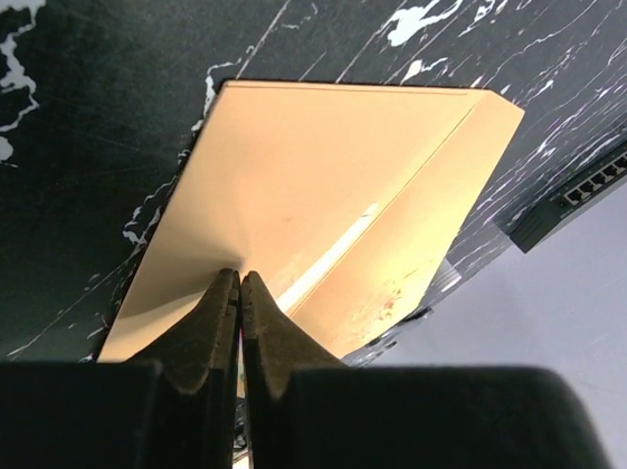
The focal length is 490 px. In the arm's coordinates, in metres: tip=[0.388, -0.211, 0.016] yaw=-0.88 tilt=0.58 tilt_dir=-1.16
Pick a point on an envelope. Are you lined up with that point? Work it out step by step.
Envelope: at (316, 180)
Going straight down, the gripper lands at: (234, 270)
Offset right in the picture ≈ 0.025 m
Offset up in the picture ≈ 0.031 m
Picture right, in the arm's axes = (cos(yaw), sin(yaw)) = (cos(-0.88), sin(-0.88)) = (0.637, -0.771)
Picture up, in the arm's axes = (-sin(yaw), cos(yaw)) = (0.771, 0.637)
Move = offset right × picture right + offset up × picture up = 0.025 × (0.637, -0.771) + 0.031 × (0.771, 0.637) = (0.040, 0.000) m
New position = tip + move = (0.388, -0.211) + (0.040, 0.000) = (0.428, -0.211) m
Length of the move = √(0.040² + 0.000²) = 0.040 m
Lined up (within 0.02 m)? 0.040 ≥ 0.02, so no
